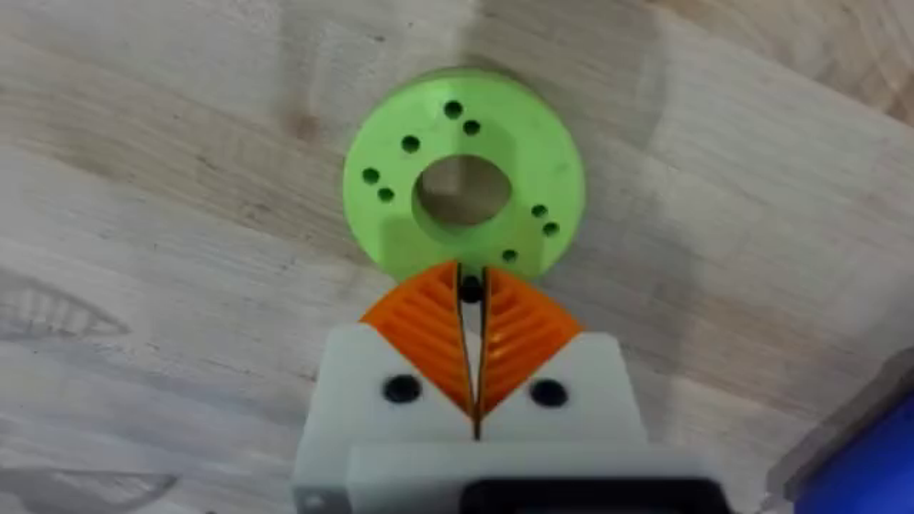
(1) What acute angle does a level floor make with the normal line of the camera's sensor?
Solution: Approximately 59 degrees
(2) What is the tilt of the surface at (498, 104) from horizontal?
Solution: Approximately 11 degrees
